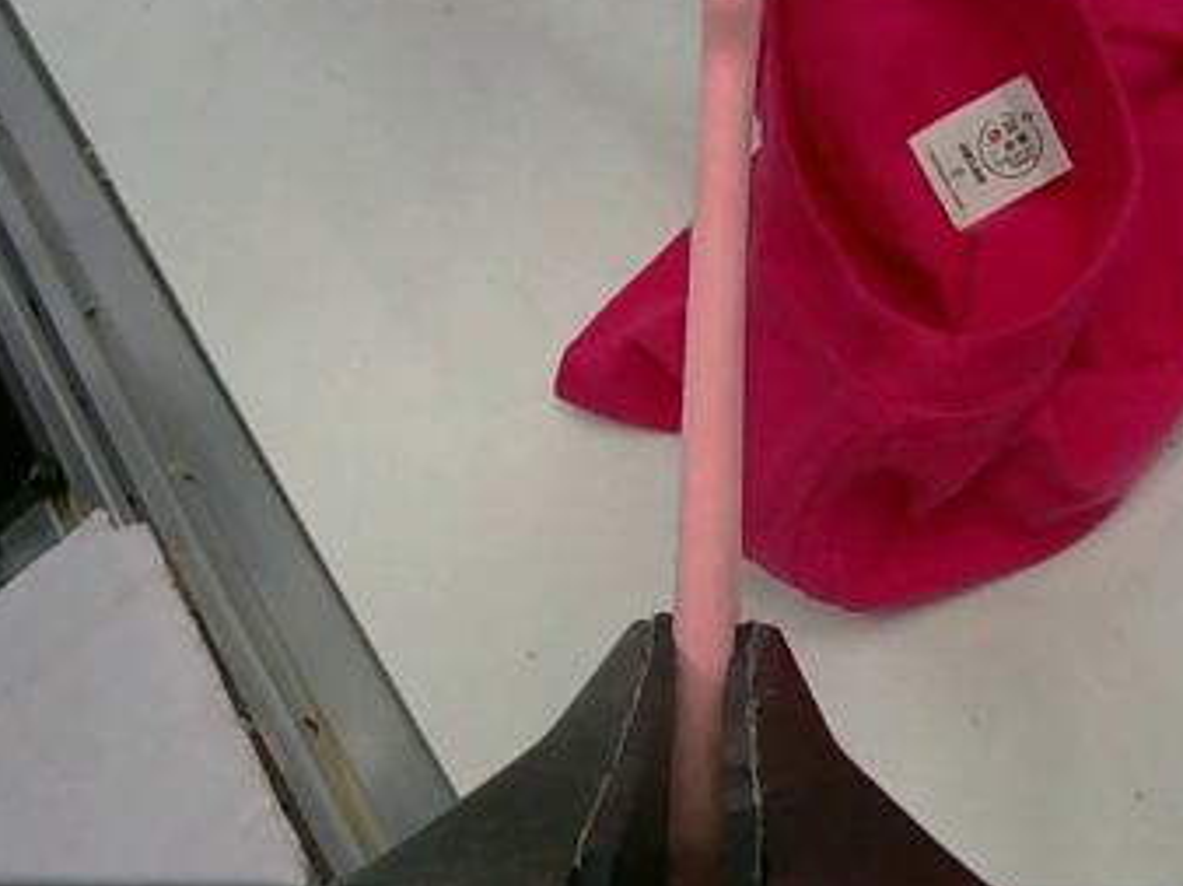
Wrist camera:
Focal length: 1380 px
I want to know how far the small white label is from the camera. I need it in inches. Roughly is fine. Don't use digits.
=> Thirteen inches.
